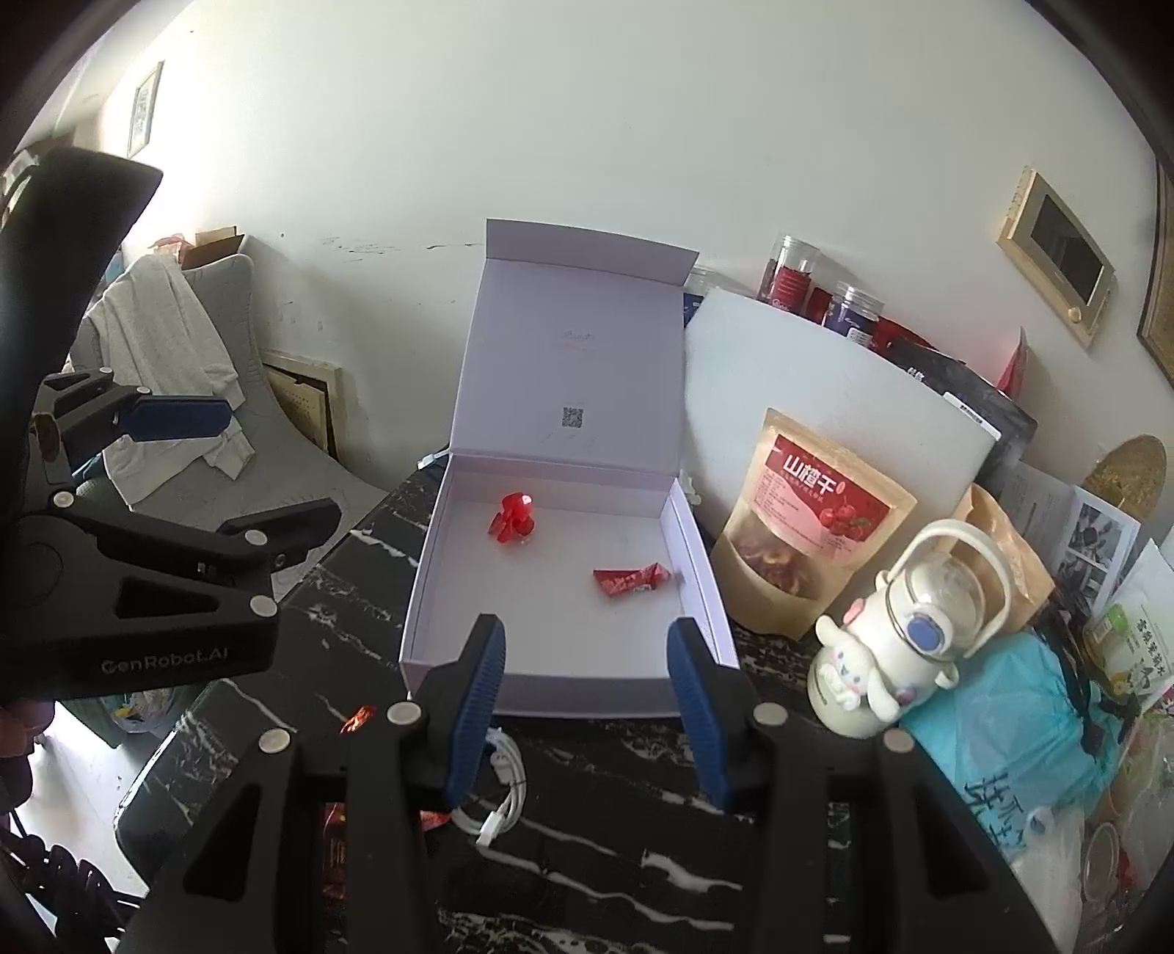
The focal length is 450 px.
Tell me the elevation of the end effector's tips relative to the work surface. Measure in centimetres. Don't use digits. Nineteen centimetres.
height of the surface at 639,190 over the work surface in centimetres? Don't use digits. Thirty-two centimetres.
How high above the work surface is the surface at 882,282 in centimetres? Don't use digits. Thirty-one centimetres.
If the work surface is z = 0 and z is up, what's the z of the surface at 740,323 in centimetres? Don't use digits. Twenty-one centimetres.
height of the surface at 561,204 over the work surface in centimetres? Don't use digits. Twenty-eight centimetres.
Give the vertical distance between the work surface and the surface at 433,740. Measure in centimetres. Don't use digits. Twenty-two centimetres.
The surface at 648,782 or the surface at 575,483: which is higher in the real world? The surface at 575,483.
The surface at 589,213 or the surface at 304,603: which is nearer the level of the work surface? The surface at 304,603.
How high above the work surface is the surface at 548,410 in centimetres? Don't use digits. Ten centimetres.
